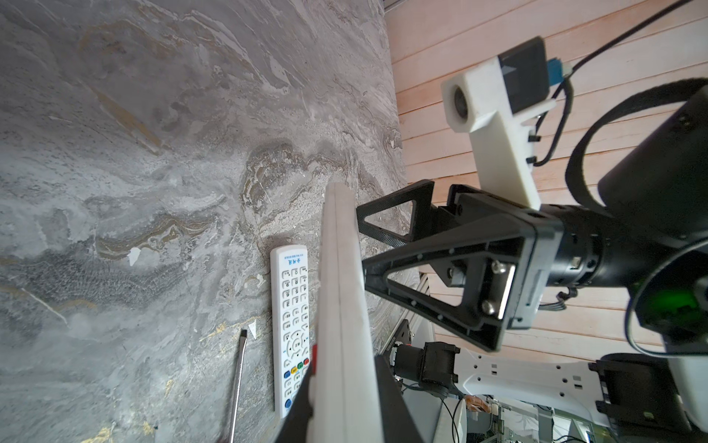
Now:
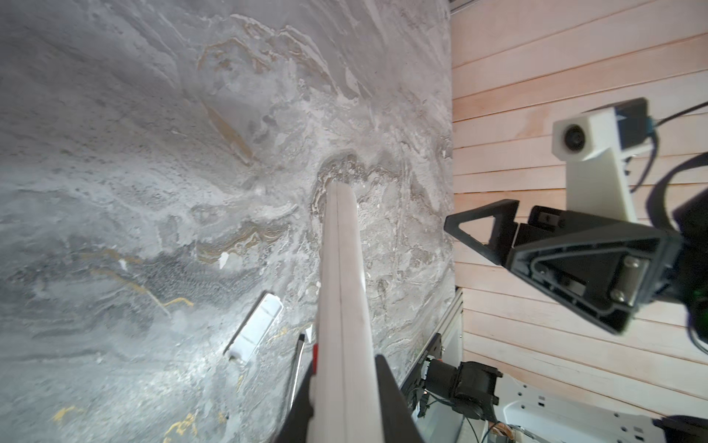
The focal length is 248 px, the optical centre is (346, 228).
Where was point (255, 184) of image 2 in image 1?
[168, 173]
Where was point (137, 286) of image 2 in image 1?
[15, 289]
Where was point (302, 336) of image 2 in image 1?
[244, 332]
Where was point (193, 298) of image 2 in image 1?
[97, 299]
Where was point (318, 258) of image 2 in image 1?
[256, 250]
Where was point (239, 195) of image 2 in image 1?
[149, 186]
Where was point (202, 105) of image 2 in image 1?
[89, 89]
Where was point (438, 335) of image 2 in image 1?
[405, 321]
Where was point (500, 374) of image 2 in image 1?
[458, 350]
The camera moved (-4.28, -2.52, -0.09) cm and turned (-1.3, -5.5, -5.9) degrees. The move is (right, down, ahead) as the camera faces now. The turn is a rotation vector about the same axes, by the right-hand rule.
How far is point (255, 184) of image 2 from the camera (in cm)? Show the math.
In image 1: (168, 173)
Lens distortion: small
Corrected for the turn = (168, 173) rotated by (1.3, 5.5, 5.9) degrees = (207, 155)
Shift in x = 207 − 255 = -48 px
Pixels from centre = 207 − 346 = -139 px
Depth = (focal length × move right − pixels from centre × move ahead) ÷ shift = (248 × (-4.28) − (-139) × (-0.09)) ÷ (-48) = (-1061.44 − 12.51) ÷ (-48) = -1073.95 ÷ (-48) = 22.4 cm
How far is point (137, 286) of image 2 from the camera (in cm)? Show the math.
In image 1: (15, 289)
Lens distortion: small
Corrected for the turn = (15, 289) rotated by (1.3, 5.5, 5.9) degrees = (71, 247)
Shift in x = 71 − 137 = -66 px
Pixels from centre = 71 − 346 = -275 px
Depth = (focal length × move right − pixels from centre × move ahead) ÷ shift = (248 × (-4.28) − (-275) × (-0.09)) ÷ (-66) = (-1061.44 − 24.75) ÷ (-66) = -1086.19 ÷ (-66) = 16.5 cm
